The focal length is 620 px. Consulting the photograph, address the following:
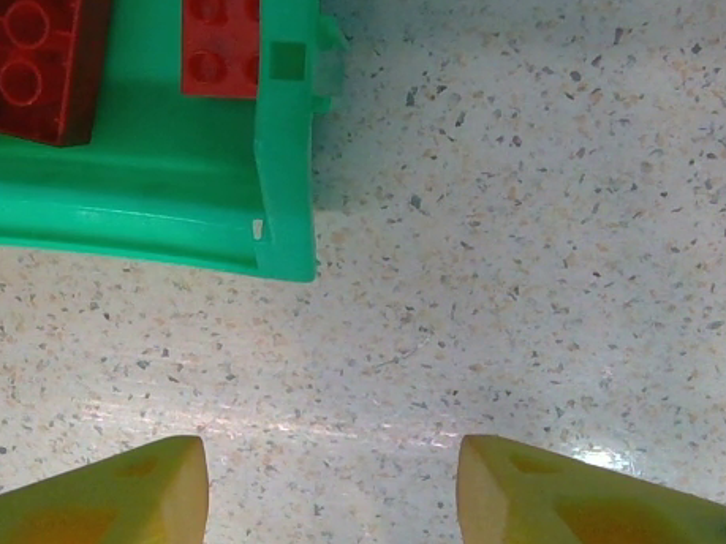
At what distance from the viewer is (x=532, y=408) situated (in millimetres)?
209

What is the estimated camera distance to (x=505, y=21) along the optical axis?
7.04 inches

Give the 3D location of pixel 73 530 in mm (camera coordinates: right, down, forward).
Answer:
(-34, 30, 71)

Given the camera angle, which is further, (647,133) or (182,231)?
(647,133)

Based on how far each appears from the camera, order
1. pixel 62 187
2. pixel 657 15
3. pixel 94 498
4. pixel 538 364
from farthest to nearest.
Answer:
pixel 538 364
pixel 657 15
pixel 62 187
pixel 94 498

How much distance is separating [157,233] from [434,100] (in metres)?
0.090

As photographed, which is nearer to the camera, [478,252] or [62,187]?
[62,187]

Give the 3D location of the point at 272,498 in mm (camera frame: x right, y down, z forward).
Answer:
(-33, 81, 225)

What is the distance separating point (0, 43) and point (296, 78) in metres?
0.110

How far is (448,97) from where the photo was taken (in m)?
0.185

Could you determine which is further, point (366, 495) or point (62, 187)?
point (366, 495)

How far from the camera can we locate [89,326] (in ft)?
0.701

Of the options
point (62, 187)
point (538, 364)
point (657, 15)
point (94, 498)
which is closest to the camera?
point (94, 498)

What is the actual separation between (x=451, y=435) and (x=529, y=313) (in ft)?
0.162

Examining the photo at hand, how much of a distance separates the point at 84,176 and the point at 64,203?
0.56 inches

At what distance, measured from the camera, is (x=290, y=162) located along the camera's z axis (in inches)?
4.71

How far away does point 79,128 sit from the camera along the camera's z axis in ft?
0.582

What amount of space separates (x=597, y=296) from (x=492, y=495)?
0.436 feet

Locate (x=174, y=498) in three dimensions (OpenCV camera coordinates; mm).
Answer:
(-23, 28, 76)

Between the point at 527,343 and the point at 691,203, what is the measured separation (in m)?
0.064

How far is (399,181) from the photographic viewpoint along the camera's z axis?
0.193m

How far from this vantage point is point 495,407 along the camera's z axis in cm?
21.0

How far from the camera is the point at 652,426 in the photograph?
20.7 centimetres
